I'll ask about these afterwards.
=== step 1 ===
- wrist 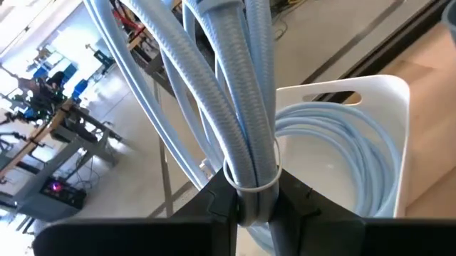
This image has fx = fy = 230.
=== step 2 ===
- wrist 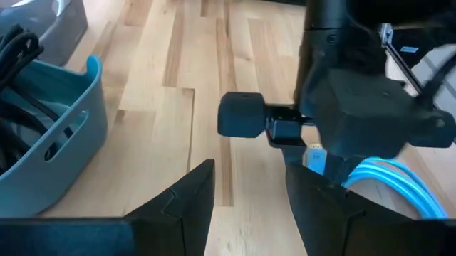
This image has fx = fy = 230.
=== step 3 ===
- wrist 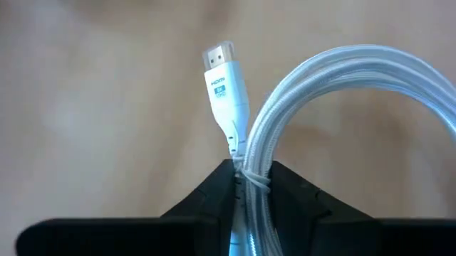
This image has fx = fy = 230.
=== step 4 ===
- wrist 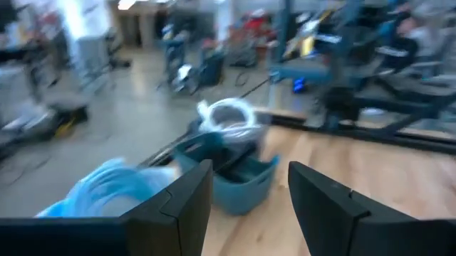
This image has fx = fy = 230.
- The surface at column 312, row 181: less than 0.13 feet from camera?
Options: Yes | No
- No
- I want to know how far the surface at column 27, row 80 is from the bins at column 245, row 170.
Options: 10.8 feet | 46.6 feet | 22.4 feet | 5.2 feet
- 10.8 feet
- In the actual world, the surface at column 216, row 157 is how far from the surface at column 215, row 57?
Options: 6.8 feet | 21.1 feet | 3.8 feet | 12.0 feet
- 12.0 feet
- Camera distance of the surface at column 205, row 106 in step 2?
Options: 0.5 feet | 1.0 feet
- 1.0 feet
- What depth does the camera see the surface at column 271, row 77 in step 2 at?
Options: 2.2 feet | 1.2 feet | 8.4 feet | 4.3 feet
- 1.2 feet
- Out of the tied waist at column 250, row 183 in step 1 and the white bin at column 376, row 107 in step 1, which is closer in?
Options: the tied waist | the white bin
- the tied waist
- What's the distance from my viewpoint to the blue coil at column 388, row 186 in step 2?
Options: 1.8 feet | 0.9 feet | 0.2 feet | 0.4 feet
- 0.9 feet
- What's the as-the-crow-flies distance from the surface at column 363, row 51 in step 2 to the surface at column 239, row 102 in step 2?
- 0.3 feet.
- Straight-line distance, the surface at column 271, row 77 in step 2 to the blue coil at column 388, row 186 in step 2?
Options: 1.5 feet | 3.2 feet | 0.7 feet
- 0.7 feet
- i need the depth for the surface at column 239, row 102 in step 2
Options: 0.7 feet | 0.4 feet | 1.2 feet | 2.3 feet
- 0.7 feet
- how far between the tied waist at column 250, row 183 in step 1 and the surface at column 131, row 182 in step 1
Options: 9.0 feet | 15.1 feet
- 9.0 feet
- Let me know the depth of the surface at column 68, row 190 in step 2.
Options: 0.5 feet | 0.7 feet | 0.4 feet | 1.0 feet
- 0.7 feet
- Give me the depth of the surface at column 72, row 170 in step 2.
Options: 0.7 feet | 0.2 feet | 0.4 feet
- 0.7 feet
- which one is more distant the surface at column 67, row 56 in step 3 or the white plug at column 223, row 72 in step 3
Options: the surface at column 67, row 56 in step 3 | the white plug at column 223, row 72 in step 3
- the surface at column 67, row 56 in step 3
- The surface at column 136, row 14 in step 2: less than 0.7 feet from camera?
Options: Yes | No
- No
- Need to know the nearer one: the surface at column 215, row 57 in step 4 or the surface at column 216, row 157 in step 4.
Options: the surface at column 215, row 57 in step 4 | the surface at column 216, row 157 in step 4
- the surface at column 216, row 157 in step 4
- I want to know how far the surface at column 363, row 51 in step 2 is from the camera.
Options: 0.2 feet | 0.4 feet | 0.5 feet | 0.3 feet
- 0.5 feet
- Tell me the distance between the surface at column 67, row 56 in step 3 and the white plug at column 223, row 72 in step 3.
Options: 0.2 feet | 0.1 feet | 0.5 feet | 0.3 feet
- 0.5 feet
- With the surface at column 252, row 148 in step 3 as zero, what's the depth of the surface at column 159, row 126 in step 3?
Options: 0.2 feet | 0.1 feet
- 0.2 feet
